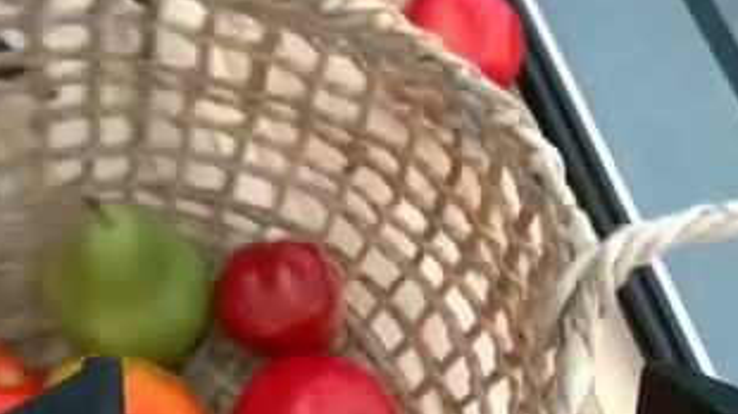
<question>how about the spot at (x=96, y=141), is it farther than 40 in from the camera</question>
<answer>No.</answer>
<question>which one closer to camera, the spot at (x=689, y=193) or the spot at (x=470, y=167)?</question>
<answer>The spot at (x=470, y=167).</answer>
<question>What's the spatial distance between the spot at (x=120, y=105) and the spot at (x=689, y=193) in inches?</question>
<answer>55.4 in.</answer>
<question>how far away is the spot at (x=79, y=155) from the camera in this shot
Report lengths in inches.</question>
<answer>14.0 in.</answer>
